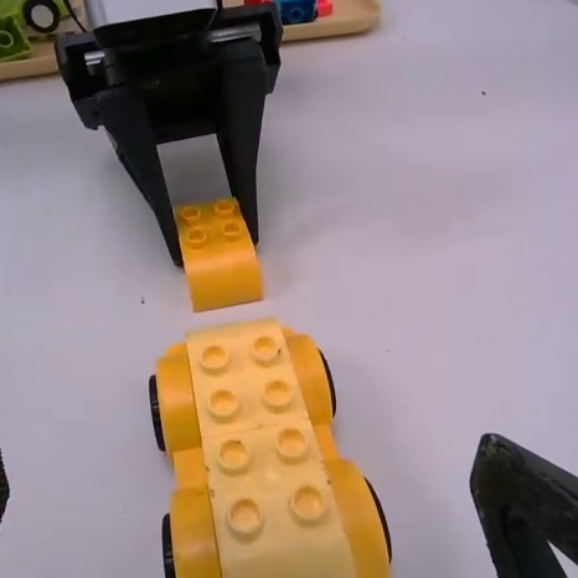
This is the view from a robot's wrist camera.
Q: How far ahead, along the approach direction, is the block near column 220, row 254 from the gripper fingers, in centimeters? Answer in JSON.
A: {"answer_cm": 12.6}
